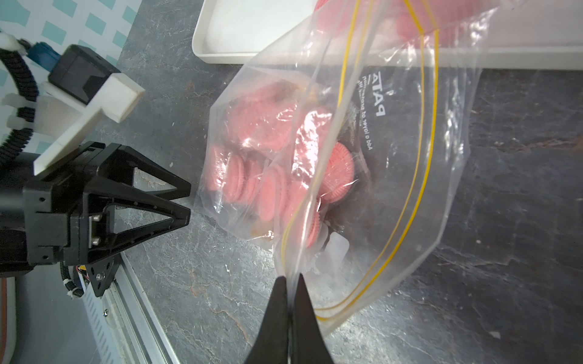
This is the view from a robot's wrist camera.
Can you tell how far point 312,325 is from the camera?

The camera is 6.7 cm from point 312,325.

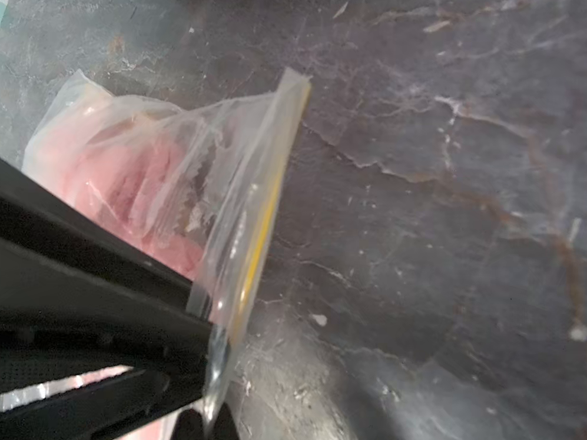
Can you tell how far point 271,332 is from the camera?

The camera is 13.4 cm from point 271,332.

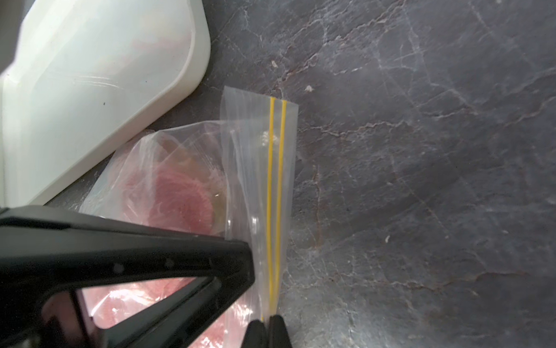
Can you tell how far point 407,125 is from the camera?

The camera is 13.3 cm from point 407,125.

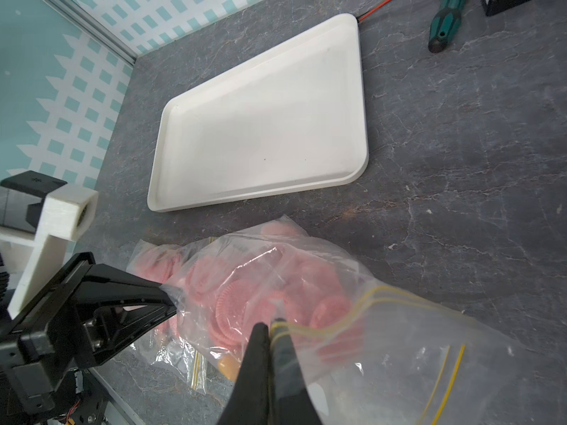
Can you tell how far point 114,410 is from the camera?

The camera is 38.5 cm from point 114,410.

